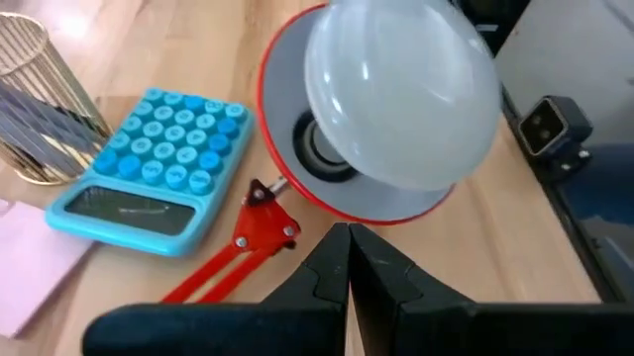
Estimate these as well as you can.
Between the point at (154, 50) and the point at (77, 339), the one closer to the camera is the point at (77, 339).
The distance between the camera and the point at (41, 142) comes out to 24 cm.
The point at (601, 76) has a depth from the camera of 163 cm.
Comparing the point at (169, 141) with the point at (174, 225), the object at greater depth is the point at (169, 141).
